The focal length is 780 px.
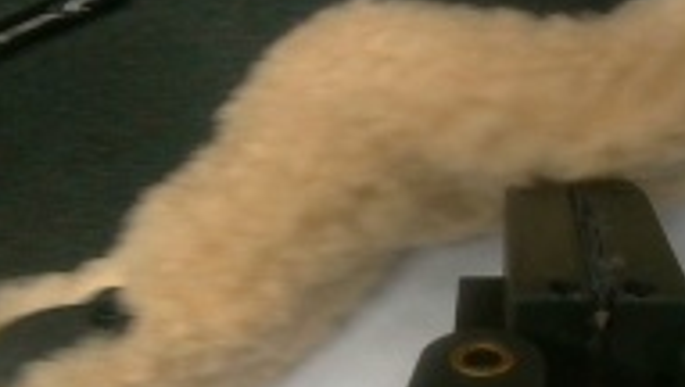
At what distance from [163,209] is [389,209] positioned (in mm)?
37

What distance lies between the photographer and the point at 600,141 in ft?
0.349

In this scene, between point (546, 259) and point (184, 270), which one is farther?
point (184, 270)

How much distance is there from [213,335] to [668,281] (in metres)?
0.068

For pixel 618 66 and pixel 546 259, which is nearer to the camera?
pixel 546 259

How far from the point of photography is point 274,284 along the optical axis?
0.120m

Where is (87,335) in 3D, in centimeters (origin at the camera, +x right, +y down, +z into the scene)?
(-3.7, 2.1, 12.4)

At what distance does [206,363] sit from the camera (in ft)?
0.395

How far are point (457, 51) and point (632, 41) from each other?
2.7 cm

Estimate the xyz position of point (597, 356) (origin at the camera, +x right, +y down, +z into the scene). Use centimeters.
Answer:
(2.6, 1.7, 7.6)

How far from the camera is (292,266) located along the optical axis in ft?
0.394

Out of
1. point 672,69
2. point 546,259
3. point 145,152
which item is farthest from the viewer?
point 145,152

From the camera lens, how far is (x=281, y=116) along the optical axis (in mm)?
129

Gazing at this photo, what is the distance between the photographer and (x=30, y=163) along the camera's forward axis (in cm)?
14.6

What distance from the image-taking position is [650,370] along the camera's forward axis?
75 millimetres

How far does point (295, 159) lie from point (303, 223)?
0.010 m

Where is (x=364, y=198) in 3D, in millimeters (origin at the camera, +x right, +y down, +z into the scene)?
(4, 1, 118)

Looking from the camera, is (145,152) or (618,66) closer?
(618,66)

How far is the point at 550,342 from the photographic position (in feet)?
0.255

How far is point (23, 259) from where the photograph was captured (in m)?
0.138

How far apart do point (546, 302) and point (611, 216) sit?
0.021 m

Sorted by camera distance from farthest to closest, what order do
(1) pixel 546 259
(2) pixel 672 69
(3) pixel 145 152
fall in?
(3) pixel 145 152 → (2) pixel 672 69 → (1) pixel 546 259

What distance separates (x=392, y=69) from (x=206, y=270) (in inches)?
1.63
